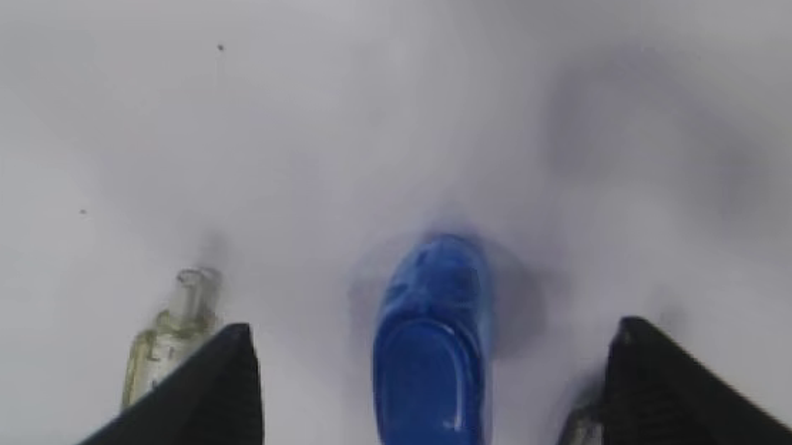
**Question:** Current distance from fingertips to the blue pencil sharpener? (Unit: mm) Roughly is fine. Return JSON.
**Answer:** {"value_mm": 8}

